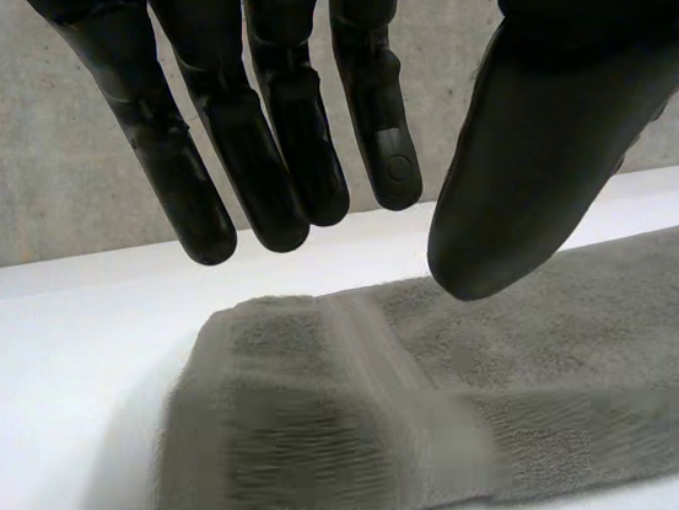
Of the two, the spot at 86,239 and the spot at 226,275, the farther is the spot at 86,239.
From the viewpoint of this photo, the spot at 26,207 is 589 millimeters away.
The spot at 429,73 is at a depth of 661 millimeters.
The spot at 350,154 sits 664 millimeters from the camera.
From where the picture was taken, the spot at 350,234 is about 588 millimeters away.
The camera's distance to the spot at 161,218 comes out to 628 millimeters.
